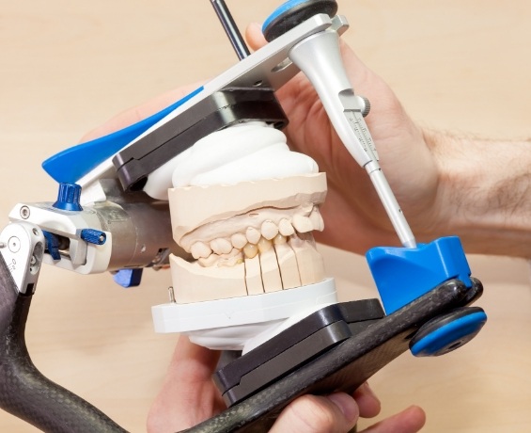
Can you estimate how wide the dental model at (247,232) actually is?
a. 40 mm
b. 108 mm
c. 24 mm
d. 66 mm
d

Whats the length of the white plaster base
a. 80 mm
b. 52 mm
a

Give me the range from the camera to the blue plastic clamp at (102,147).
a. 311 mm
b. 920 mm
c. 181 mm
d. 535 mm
d

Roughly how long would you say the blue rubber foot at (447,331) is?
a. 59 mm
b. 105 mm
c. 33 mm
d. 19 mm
c

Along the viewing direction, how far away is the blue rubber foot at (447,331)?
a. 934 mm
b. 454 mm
b

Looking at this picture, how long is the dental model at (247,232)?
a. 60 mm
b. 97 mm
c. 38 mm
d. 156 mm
b

